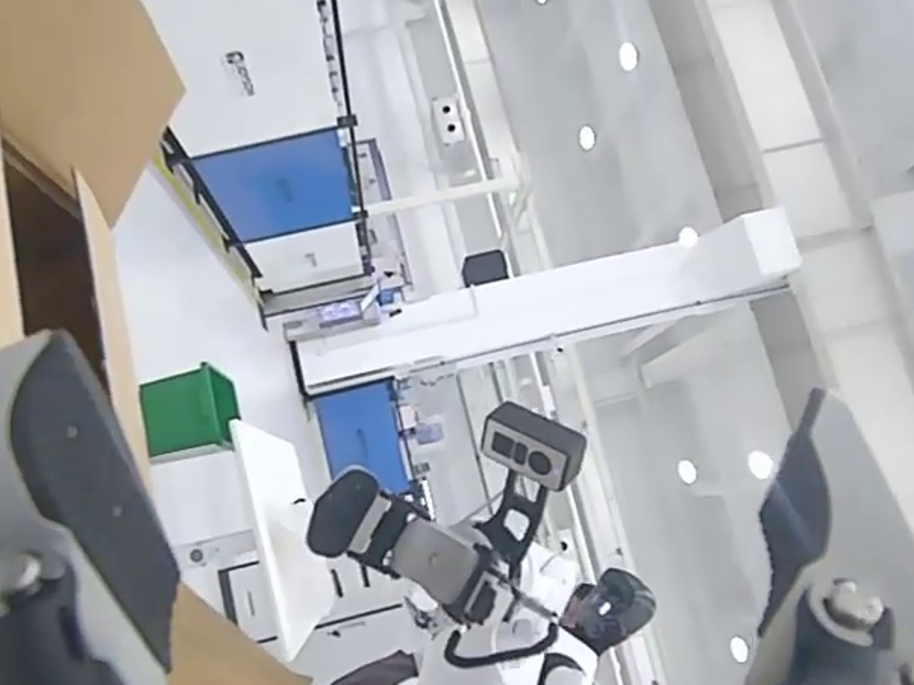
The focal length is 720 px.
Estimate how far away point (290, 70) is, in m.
3.623
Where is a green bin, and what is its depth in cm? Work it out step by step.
Position in the image: (190, 406)
Edge pixels: (184, 374), (197, 450)
Size in the image = √((197 − 184)² + (450 − 374)²) = 77 px
Real size ≈ 23.1 cm
Distance = focal length × real size ÷ size in the image = 720 × 23.1 ÷ 77 = 216.0 cm
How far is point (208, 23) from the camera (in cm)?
319.4
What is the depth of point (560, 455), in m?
0.480
